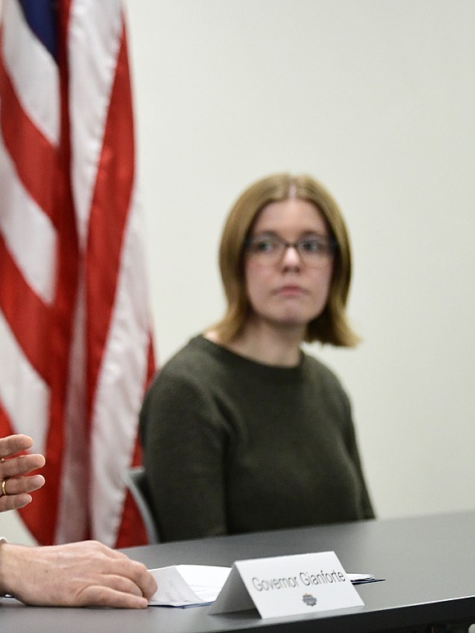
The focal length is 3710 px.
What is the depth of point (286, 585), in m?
3.73
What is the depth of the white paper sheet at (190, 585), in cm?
377.5
